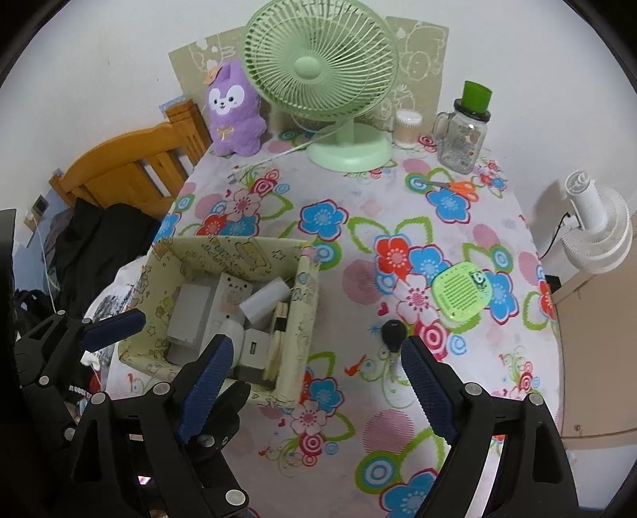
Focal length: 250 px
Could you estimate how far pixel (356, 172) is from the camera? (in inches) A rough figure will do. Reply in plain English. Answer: Pixel (356, 172) appears at a camera distance of 16 in.
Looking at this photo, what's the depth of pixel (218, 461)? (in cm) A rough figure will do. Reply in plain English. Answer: Pixel (218, 461) lies at roughly 7 cm from the camera.
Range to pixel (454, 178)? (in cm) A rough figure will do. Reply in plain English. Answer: Pixel (454, 178) has a depth from the camera of 40 cm.
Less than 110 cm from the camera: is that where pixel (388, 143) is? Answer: Yes.
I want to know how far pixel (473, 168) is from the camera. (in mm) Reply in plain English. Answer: Pixel (473, 168) lies at roughly 411 mm from the camera.
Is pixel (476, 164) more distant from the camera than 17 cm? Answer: Yes.
